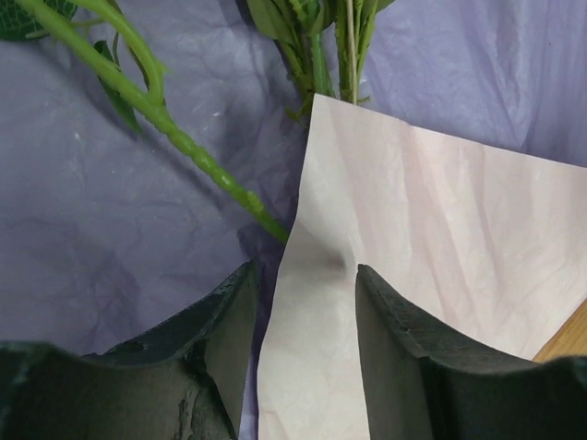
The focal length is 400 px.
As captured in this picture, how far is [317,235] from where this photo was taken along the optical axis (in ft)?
0.475

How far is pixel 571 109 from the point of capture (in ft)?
0.998

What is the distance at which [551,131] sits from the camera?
28.9 cm

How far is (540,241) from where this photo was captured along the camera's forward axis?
0.771 ft

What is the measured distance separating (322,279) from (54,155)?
10.3 cm

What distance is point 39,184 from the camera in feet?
0.419

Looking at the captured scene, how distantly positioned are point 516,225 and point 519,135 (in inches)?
2.80

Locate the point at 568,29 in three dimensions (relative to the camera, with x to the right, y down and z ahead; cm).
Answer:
(20.6, -14.3, 28.9)

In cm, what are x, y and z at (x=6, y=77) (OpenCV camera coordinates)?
(-8.5, -4.2, 12.1)

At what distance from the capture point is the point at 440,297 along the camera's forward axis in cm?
20.4

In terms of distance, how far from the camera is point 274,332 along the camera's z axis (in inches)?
6.22

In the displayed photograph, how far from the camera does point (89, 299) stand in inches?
5.21

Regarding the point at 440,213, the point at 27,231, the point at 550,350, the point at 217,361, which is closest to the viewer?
the point at 217,361

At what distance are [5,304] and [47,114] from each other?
6.1cm

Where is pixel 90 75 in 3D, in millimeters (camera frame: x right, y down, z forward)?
(-66, -47, 132)

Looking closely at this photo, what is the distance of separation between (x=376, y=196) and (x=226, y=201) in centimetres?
5.9

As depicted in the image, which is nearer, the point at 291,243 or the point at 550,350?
the point at 291,243

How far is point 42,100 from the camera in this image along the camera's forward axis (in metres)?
0.126

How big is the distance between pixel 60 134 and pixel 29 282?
4.8 cm

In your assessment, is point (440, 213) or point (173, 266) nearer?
point (173, 266)

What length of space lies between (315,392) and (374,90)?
141mm

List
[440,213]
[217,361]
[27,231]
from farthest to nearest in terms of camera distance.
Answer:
1. [440,213]
2. [27,231]
3. [217,361]

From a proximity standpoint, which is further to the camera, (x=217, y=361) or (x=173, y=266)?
(x=173, y=266)
